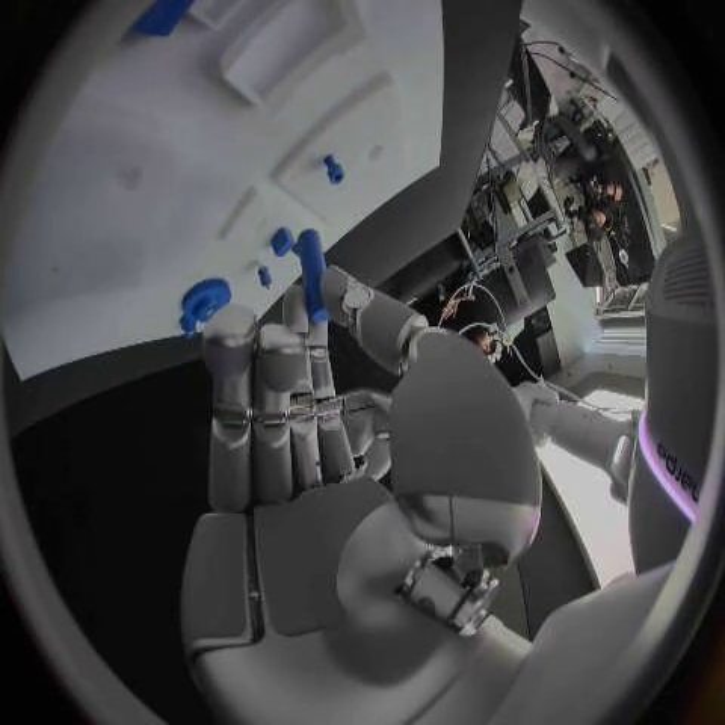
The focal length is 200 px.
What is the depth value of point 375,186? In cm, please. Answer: 21.0 centimeters.
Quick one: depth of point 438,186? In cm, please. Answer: 27.2 centimeters.
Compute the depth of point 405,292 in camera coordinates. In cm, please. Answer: 144.1 centimeters.
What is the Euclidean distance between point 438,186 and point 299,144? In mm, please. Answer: 258 millimeters.
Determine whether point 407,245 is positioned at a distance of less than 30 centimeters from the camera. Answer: No.
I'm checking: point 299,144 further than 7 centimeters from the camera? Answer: Yes.
